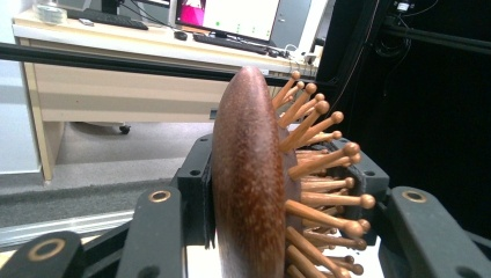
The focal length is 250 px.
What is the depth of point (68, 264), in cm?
5.2
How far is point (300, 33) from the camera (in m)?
4.753
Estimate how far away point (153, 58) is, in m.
1.135
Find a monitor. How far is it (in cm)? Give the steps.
Location: (241, 19)
Endpoints: (175, 20), (273, 20)
Size in the image = 273 - 175 = 98 px
Actual size: about 61.9 cm
Depth = focal length * actual size / size in the image = 250 * 61.9 / 98 = 157.9 cm
